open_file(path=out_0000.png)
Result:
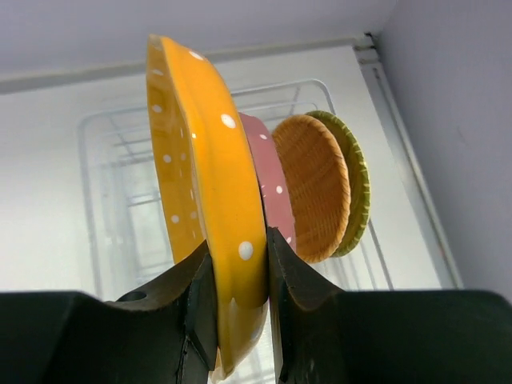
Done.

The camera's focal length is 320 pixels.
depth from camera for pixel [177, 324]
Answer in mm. 61 mm
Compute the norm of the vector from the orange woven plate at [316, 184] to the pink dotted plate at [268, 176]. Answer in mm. 110 mm
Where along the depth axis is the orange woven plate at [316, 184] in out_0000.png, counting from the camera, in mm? 369 mm
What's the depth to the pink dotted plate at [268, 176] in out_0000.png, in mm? 276 mm
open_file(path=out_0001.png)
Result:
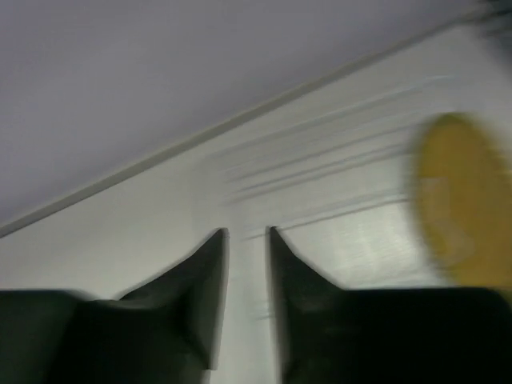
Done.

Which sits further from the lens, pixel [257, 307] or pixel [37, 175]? Pixel [37, 175]
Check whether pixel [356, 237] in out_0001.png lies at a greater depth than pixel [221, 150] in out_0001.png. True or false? False
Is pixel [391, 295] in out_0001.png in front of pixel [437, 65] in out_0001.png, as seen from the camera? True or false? True
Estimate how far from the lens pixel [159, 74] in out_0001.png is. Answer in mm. 457 mm
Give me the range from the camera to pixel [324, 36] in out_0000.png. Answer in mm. 573 mm
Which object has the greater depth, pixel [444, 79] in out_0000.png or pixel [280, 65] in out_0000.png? Pixel [280, 65] in out_0000.png
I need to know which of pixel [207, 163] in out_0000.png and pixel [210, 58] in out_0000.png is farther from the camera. Pixel [210, 58] in out_0000.png
